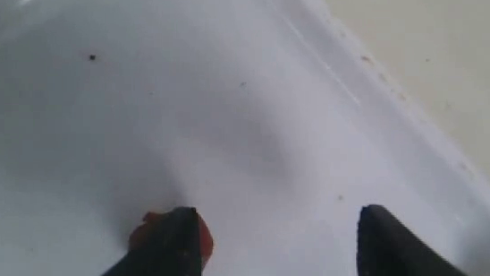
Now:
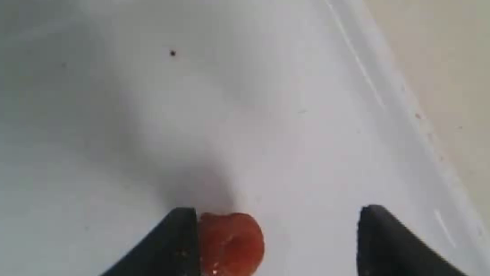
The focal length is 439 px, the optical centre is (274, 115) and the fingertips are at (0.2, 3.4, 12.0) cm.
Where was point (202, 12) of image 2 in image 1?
[115, 10]
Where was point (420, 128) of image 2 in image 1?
[372, 72]
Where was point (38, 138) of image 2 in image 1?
out of view
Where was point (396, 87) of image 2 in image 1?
[337, 36]
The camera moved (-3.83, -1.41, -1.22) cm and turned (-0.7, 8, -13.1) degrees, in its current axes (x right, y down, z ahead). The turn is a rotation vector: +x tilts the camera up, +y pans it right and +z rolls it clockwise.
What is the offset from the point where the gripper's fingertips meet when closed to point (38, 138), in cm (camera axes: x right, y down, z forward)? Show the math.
Same point in image 1: out of view, so can't triangulate
Depth by eye ≈ 13.9 cm
Right of the camera = (x - centre x) * depth / focal length = (38 - 274) * 13.9 / 439 = -7.5 cm
Down from the camera = (y - centre y) * depth / focal length = (138 - 115) * 13.9 / 439 = 0.7 cm
Offset = (right, down, depth) - fingertips = (-7.5, 0.7, 13.9) - (0.2, 3.4, 12.0) = (-7.7, -2.7, 1.9) cm
Is that point where the fingertips would close? no
